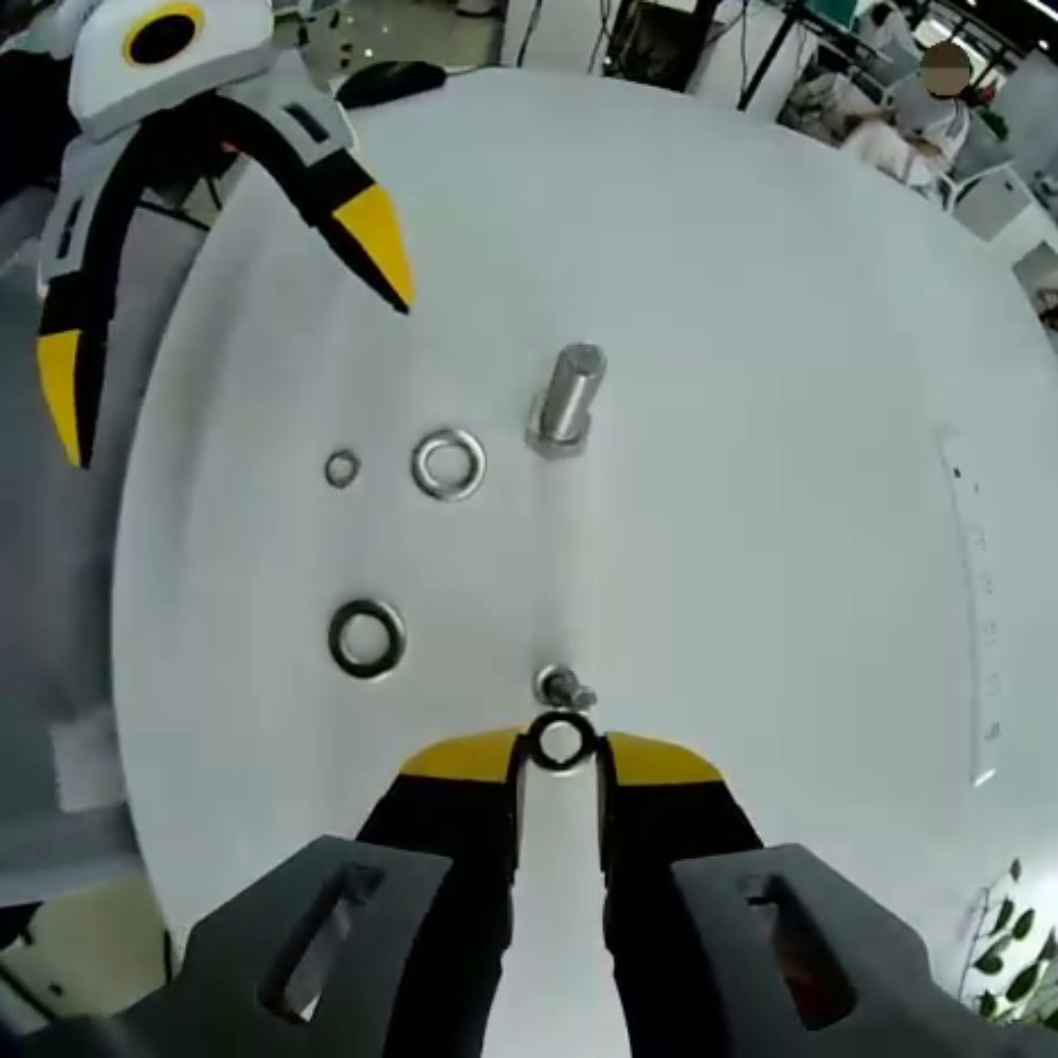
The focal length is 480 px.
[request] 82 millimeters of clearance, enough for the small washer at pixel [451, 436]?
(A) Yes (B) No
[reply] A
